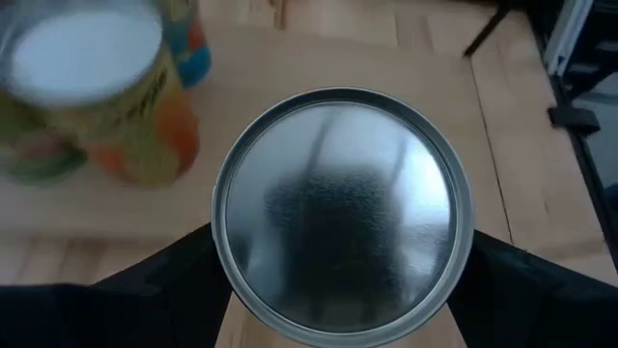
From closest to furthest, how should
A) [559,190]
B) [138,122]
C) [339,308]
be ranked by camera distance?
[339,308], [138,122], [559,190]

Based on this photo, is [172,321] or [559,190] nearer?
[172,321]

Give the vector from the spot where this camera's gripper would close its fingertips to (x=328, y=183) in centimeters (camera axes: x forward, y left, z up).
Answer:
(-2.4, 0.5, 1.8)

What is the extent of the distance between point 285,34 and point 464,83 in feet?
0.574

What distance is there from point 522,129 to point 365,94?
33.8cm

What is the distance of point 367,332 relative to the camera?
0.079 metres

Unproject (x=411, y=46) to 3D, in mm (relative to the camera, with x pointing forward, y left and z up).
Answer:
(369, -119, 155)

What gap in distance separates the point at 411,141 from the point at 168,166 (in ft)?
0.541

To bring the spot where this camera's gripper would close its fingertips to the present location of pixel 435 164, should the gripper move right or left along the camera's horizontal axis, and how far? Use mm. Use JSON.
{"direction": "right", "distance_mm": 24}

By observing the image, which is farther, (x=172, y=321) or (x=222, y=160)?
(x=222, y=160)

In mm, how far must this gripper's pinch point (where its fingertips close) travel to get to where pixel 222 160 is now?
142

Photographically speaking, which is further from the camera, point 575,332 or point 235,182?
point 235,182

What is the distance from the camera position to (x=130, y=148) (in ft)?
0.545

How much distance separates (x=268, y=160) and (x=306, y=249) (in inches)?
1.04

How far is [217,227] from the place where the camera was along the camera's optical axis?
0.276 ft

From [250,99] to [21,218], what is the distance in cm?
16.8

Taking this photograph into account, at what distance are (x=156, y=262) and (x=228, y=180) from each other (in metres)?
0.028

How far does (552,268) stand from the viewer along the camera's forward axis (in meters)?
0.068

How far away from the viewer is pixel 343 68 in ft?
0.918

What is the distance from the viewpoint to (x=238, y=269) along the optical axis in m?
0.082

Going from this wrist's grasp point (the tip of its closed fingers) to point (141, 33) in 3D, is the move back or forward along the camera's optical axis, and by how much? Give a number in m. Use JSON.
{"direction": "forward", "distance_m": 0.031}

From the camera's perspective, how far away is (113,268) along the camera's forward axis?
228 millimetres

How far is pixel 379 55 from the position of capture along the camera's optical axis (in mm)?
293

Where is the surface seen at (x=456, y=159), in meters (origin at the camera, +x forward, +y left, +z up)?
(0.085, -0.039, 0.005)

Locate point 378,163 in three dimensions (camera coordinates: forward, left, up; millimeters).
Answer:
(86, -18, 4)

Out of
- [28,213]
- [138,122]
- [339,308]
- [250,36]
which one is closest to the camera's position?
[339,308]

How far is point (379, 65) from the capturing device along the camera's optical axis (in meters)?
0.288
